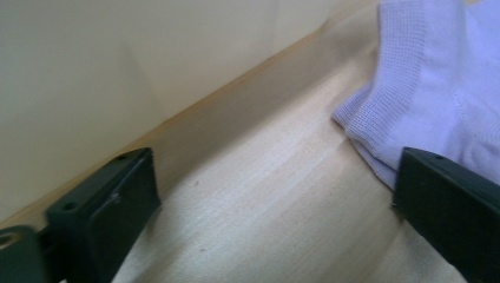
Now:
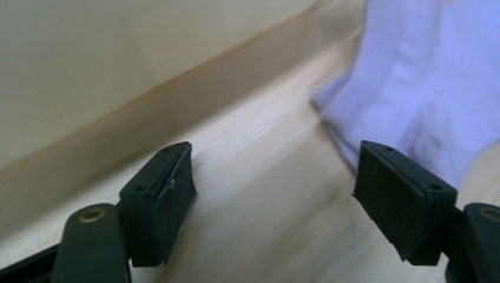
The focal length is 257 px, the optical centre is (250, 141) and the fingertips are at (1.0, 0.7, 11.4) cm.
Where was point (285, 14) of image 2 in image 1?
[295, 36]
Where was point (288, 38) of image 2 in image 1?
[300, 60]
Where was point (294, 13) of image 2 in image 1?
[304, 35]
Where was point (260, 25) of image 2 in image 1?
[270, 49]
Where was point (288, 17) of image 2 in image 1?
[298, 39]
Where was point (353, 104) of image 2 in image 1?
[380, 115]
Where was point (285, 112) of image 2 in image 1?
[307, 135]
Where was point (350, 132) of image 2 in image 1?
[383, 147]
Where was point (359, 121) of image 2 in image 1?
[391, 134]
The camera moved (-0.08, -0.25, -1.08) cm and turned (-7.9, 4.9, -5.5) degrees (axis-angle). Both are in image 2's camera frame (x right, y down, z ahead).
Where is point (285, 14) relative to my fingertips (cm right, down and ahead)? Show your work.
Same point in image 1: (295, 36)
Lens distortion: small
Corrected for the turn = (295, 36) rotated by (7.9, -4.9, 5.5) degrees = (287, -2)
Parallax in y = -2 - 14 = -16 px
Pixels from centre = -2 - 141 = -143 px
Depth = (focal length · move down - pixels from centre · move ahead) / parallax = (257 · (-0.25) - (-143) · (-1.08)) / (-16) = (-64.25 - 154.44) / (-16) = -218.69 / (-16) = 13.7 cm
Right of the camera = (x - centre x) · depth / focal length = (285 - 250) · 13.7 / 257 = 1.9 cm
Down from the camera = (y - centre y) · depth / focal length = (14 - 141) · 13.7 / 257 = -6.8 cm
From the fingertips = (right, down, depth) - fingertips = (1.9, -6.8, 13.7) - (1.0, 0.7, 11.4) = (0.9, -7.5, 2.3) cm
Between the fingers? no
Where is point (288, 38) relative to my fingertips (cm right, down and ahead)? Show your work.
Same point in image 1: (300, 60)
Lens distortion: small
Corrected for the turn = (300, 60) rotated by (7.9, -4.9, 5.5) degrees = (289, 25)
Parallax in y = 25 - 38 = -13 px
Pixels from centre = 25 - 141 = -116 px
Depth = (focal length · move down - pixels from centre · move ahead) / parallax = (257 · (-0.25) - (-116) · (-1.08)) / (-13) = (-64.25 - 125.28) / (-13) = -189.53 / (-13) = 14.6 cm
Right of the camera = (x - centre x) · depth / focal length = (288 - 250) · 14.6 / 257 = 2.2 cm
Down from the camera = (y - centre y) · depth / focal length = (38 - 141) · 14.6 / 257 = -5.9 cm
From the fingertips = (right, down, depth) - fingertips = (2.2, -5.9, 14.6) - (1.0, 0.7, 11.4) = (1.2, -6.6, 3.2) cm
Between the fingers? no
